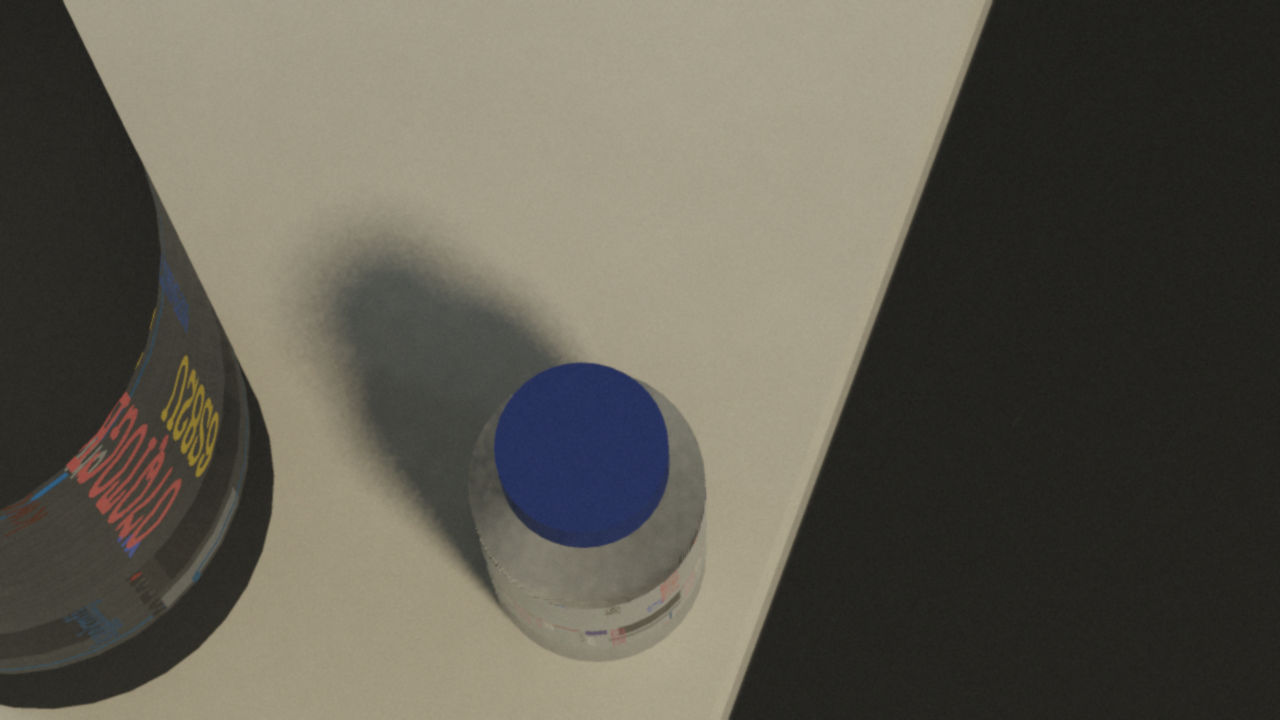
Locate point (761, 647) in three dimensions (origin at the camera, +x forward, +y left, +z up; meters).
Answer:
(1.534, -0.050, -0.119)

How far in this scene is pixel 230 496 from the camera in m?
0.678

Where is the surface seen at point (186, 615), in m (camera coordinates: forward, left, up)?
(0.697, 0.085, -0.048)

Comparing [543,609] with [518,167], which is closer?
[543,609]

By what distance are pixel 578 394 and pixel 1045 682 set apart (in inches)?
35.99

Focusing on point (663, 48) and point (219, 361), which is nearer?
point (219, 361)

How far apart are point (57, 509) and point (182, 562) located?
0.268 ft

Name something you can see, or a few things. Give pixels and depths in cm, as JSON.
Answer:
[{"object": "bottle", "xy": [591, 512], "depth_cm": 63.5}]

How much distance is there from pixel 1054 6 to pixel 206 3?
891mm

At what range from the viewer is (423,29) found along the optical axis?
0.754 metres

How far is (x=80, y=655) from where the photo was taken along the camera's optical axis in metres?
0.677

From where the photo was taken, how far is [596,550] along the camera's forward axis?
2.126 feet

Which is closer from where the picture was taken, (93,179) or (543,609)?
(93,179)

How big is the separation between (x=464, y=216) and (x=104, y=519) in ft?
0.506

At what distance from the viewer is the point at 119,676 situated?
70.5 centimetres

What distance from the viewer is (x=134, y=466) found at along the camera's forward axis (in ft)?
1.979

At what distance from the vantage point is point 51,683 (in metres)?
0.695

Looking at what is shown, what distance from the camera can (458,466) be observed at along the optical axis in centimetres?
73.0
